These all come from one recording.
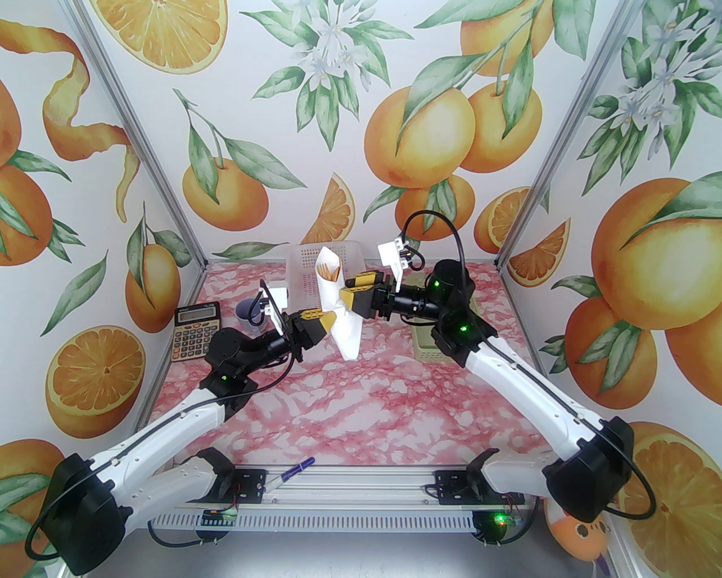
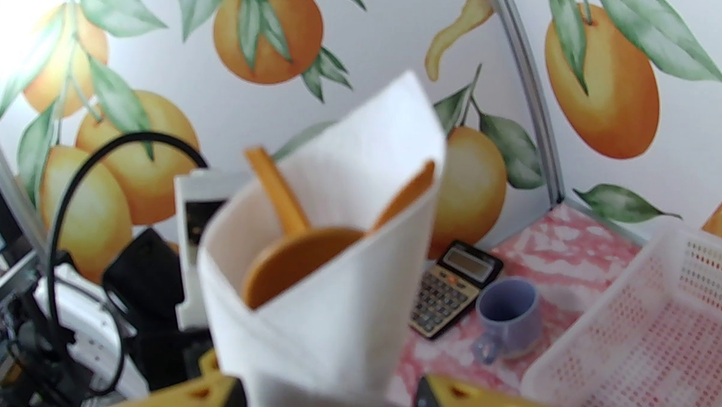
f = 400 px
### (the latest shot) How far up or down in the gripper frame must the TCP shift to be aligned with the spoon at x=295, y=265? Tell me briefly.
3.1 centimeters up relative to the gripper axis.

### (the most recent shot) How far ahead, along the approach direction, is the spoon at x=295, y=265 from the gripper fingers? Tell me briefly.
1.5 centimeters from the fingertips.

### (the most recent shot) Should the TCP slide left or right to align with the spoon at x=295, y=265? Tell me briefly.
Left, as far as I can tell.

